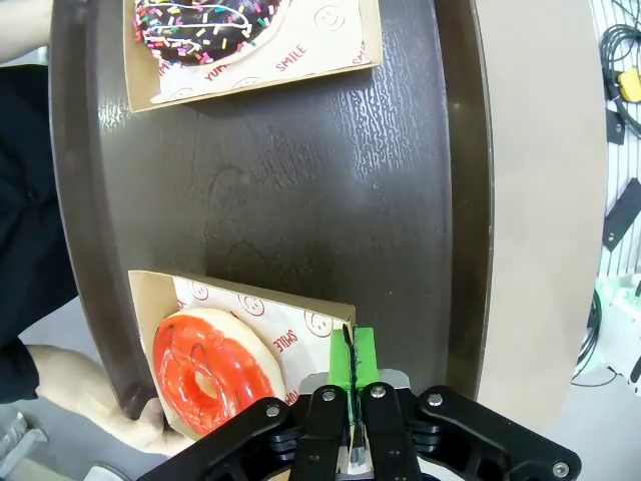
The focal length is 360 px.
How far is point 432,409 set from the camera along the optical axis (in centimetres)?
9.5

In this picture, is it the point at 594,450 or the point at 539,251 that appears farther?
the point at 594,450

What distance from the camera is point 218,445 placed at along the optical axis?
85 millimetres

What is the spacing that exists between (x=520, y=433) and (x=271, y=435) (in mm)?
69

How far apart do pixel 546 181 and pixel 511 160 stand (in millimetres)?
61

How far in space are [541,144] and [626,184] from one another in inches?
13.51

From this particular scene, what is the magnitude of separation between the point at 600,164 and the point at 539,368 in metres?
0.331

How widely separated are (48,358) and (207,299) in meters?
0.352

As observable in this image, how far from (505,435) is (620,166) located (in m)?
0.716

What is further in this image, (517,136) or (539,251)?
(539,251)

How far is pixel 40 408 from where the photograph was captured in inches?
75.95

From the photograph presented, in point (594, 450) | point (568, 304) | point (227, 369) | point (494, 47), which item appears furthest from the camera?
point (594, 450)

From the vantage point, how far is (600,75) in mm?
353

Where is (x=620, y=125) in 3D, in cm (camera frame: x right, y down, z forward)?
(55.6, -22.1, 47.9)

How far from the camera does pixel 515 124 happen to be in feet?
1.286

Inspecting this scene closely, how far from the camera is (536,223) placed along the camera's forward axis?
42.7 cm

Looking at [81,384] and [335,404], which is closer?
[335,404]

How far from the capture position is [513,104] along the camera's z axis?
38.5 cm

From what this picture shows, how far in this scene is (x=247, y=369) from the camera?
169 mm

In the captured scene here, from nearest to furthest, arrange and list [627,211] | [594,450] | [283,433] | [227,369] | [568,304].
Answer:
[283,433], [227,369], [568,304], [627,211], [594,450]

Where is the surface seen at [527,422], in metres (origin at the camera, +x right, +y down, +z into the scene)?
(0.377, 0.322, 0.531)

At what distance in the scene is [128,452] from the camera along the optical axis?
6.277ft

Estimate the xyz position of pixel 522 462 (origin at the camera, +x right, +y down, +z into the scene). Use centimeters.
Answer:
(4.9, 5.3, 6.7)
